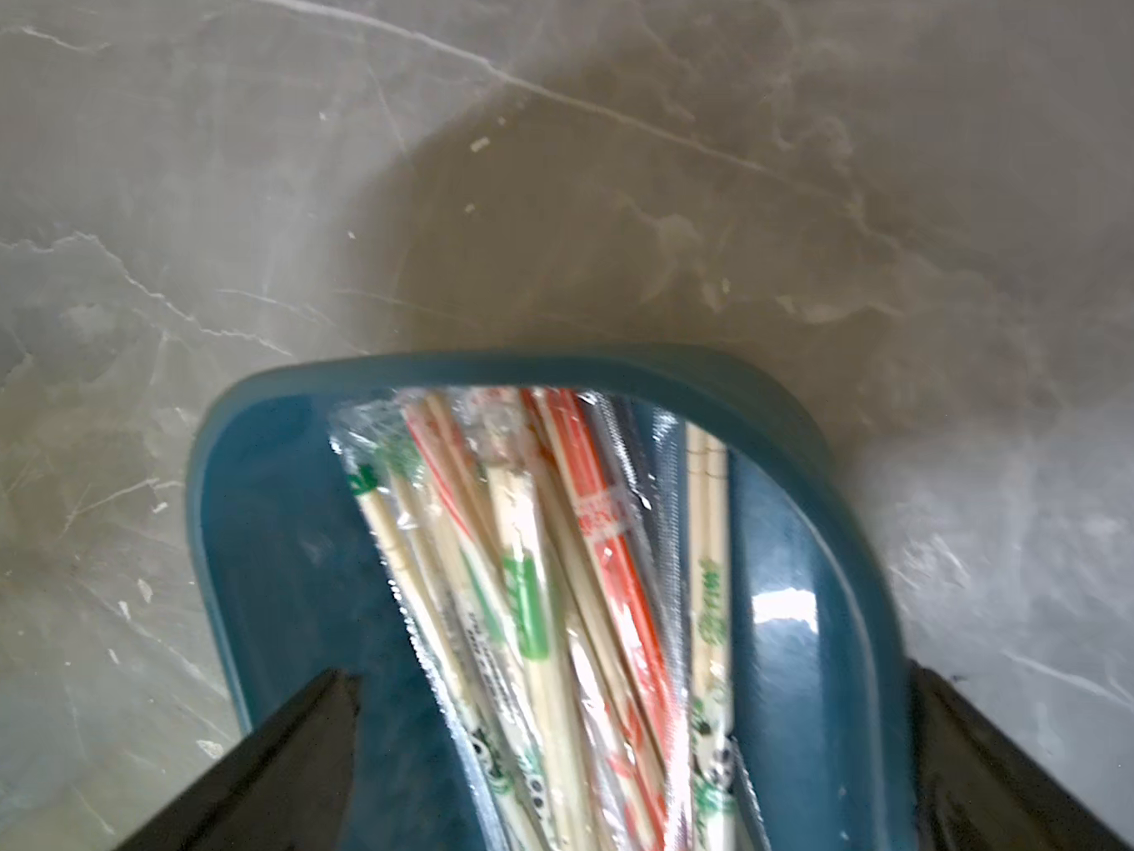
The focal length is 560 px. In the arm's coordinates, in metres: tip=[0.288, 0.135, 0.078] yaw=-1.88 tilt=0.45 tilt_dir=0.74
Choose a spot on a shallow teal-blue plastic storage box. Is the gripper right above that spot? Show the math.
Shallow teal-blue plastic storage box: pixel (827, 616)
Spot straight below the gripper: (681, 557)
Offset right in the picture ≈ 0.034 m
Offset up in the picture ≈ -0.014 m
Picture right, in the arm's axes = (cos(yaw), sin(yaw)) = (cos(-1.88), sin(-1.88)) = (-0.304, -0.953)
Picture up, in the arm's axes = (-sin(yaw), cos(yaw)) = (0.953, -0.304)
Move = offset right × picture right + offset up × picture up = 0.034 × (-0.304, -0.953) + (-0.014) × (0.953, -0.304) = (-0.024, -0.028) m
Target = tip + move = (0.288, 0.135) + (-0.024, -0.028) = (0.264, 0.107) m
Distance to move = √((-0.024)² + (-0.028)²) = 0.037 m
Lined up (within 0.02 m)? 0.037 ≥ 0.02, so no
